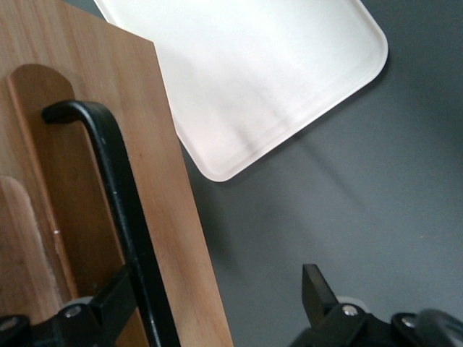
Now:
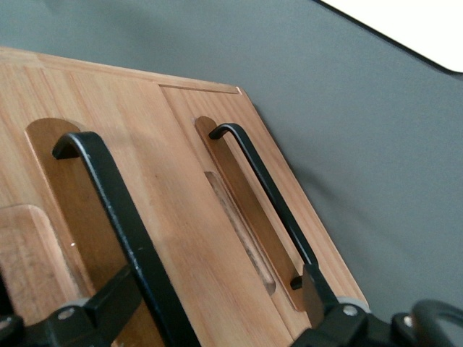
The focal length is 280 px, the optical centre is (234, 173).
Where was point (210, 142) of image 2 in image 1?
hidden
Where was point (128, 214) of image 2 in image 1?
moved
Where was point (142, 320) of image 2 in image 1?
moved
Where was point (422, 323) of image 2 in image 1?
on the gripper
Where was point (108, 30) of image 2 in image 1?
out of view
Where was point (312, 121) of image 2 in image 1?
hidden
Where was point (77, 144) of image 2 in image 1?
moved
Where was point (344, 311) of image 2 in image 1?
on the gripper
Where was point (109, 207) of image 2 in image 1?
moved
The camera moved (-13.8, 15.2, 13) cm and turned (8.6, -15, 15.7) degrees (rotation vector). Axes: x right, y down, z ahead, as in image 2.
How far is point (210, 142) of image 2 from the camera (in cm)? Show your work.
In image 1: hidden, so can't triangulate
Depth ~ 27.0 cm
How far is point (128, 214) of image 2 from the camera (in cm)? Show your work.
In image 1: it moved, so can't triangulate
Depth ~ 12.8 cm
